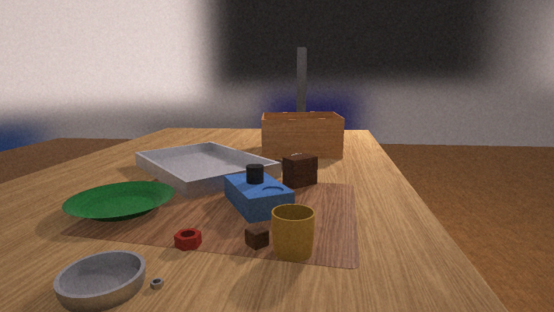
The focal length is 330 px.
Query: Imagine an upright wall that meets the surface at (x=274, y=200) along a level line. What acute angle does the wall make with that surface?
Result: 0 degrees.
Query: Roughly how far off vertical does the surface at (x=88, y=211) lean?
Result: 69 degrees.
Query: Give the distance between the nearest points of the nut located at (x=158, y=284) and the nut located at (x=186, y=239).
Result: 0.068 m.
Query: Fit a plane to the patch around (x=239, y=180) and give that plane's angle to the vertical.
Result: 90 degrees.
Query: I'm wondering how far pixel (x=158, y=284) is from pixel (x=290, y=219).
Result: 0.185 m.
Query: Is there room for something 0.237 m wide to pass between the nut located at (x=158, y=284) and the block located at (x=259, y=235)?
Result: No.
